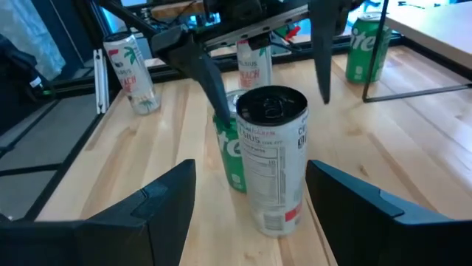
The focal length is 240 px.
> What move in the plane normal to the approach direction makes the tool tip face the green can seen at (366, 25) head-on?
[a] 21cm left / 8cm up
[b] 21cm right / 8cm up
[c] 21cm left / 8cm down
[d] 21cm right / 8cm down
[b]
> How far forward is the green can seen at (366, 25), measured from the fingertips along where the gripper points?
[a] 17cm
[b] 35cm
[c] 69cm
[b]
